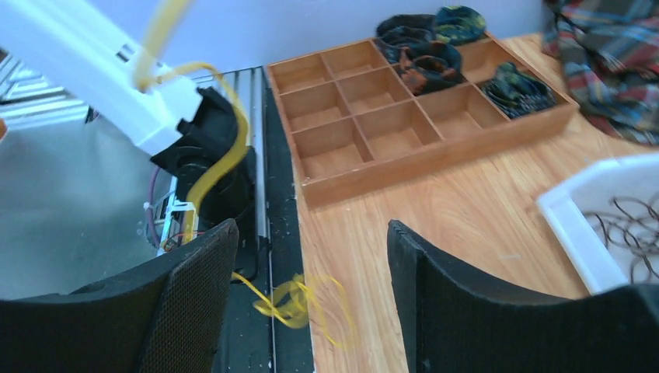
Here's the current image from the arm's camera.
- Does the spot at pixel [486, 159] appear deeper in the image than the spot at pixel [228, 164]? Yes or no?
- yes
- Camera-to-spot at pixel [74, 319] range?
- roughly 5.1 cm
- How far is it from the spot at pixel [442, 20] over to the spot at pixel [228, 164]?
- roughly 43.6 cm
